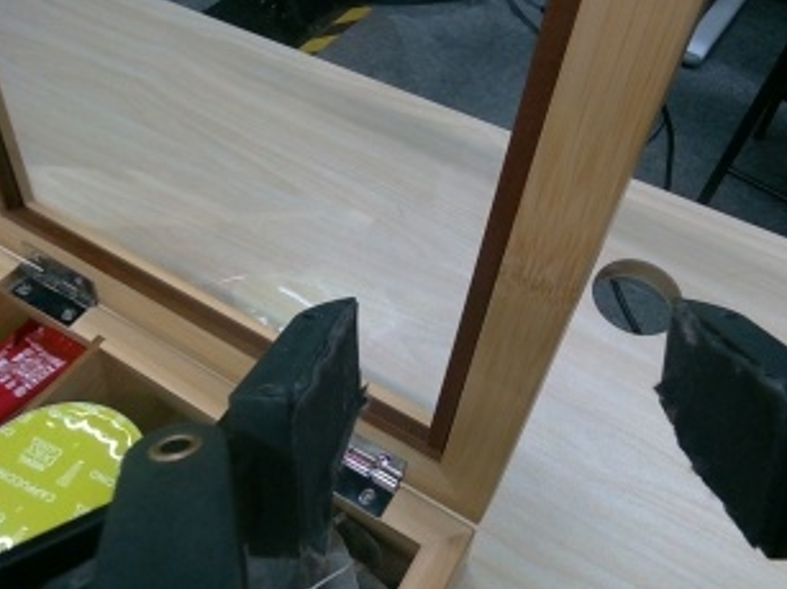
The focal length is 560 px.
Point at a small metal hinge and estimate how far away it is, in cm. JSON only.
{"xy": [370, 472], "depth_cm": 17.8}
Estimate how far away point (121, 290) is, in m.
0.198
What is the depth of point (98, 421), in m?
0.186
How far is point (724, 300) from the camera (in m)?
0.308
